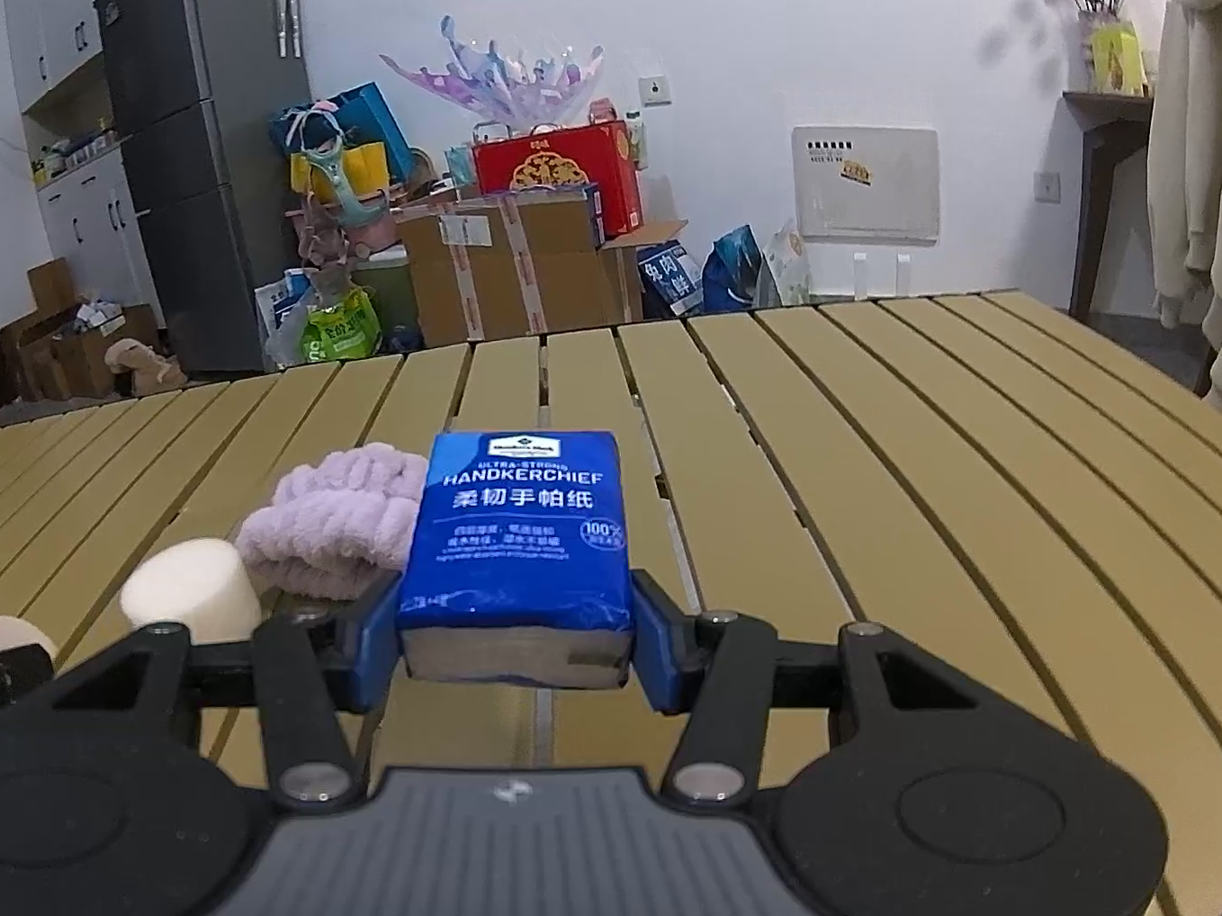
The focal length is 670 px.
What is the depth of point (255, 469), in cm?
42.6
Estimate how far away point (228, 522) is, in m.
0.365
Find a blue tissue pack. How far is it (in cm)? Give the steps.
Pixel: (523, 526)
Edges: (408, 559), (628, 559)
Apparent span = 628 - 408 = 220 px
Actual span: about 4.5 cm
Distance = focal length * actual span / apparent span = 670 * 4.5 / 220 = 13.7 cm
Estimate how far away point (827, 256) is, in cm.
176.1
